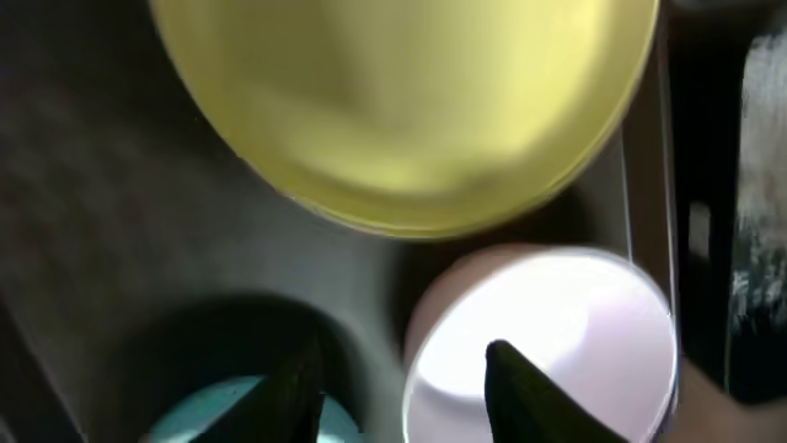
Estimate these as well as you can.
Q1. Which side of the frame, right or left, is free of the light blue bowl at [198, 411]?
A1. Right

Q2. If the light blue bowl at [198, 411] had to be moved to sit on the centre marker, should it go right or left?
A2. Right

